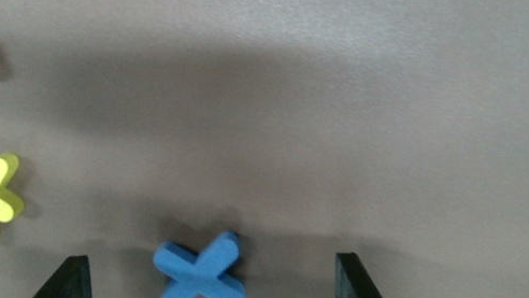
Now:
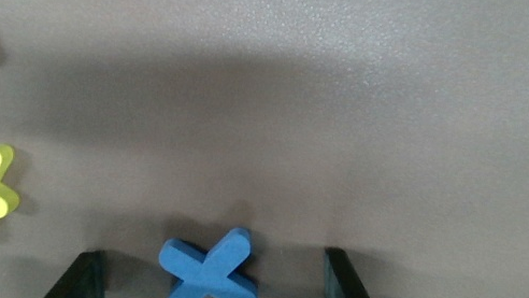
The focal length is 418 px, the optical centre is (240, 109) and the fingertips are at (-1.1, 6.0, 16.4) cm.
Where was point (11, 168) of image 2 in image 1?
[16, 175]
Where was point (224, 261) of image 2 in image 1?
[214, 263]
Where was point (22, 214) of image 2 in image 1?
[26, 218]
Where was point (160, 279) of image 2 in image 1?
[155, 278]
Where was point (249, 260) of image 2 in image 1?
[238, 262]
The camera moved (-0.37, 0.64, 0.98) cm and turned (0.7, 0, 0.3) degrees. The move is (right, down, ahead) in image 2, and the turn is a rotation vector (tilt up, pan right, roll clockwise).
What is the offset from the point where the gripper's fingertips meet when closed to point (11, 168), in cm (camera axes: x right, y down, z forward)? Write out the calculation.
In image 1: (16, 175)
Lens distortion: small
Corrected for the turn = (16, 175) rotated by (-0.7, 0, -0.3) degrees = (16, 181)
Parallax in y = 181 − 168 = 13 px
Pixels from centre = 181 − 109 = 72 px
Depth = (focal length × move down − pixels from centre × move ahead) ÷ parallax = (418 × 0.64 − 72 × 0.98) ÷ 13 = (267.52 − 70.56) ÷ 13 = 196.96 ÷ 13 = 15.2 cm
Right of the camera = (x − centre x) × depth ÷ focal length = (11 − 240) × 15.2 ÷ 418 = -8.3 cm
Down from the camera = (y − centre y) × depth ÷ focal length = (168 − 109) × 15.2 ÷ 418 = 2.1 cm
Offset = (right, down, depth) − fingertips = (-8.3, 2.1, 15.2) − (-1.1, 6.0, 16.4) = (-7.2, -3.9, -1.2) cm
Would the fingertips close on that exact spot? no
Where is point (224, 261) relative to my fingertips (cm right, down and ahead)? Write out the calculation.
In image 1: (214, 263)
Lens distortion: small
Corrected for the turn = (214, 263) rotated by (-0.7, 0, -0.3) degrees = (215, 269)
Parallax in x = 215 − 224 = -9 px, too small to triangulate
Estimated depth ≈ 13.7 cm
Right of the camera = (x − centre x) × depth ÷ focal length = (224 − 240) × 13.7 ÷ 418 = -0.5 cm
Down from the camera = (y − centre y) × depth ÷ focal length = (261 − 109) × 13.7 ÷ 418 = 5.0 cm
Offset = (right, down, depth) − fingertips = (-0.5, 5.0, 13.7) − (-1.1, 6.0, 16.4) = (0.6, -1.0, -2.7) cm
Would the fingertips close on that exact spot? maybe
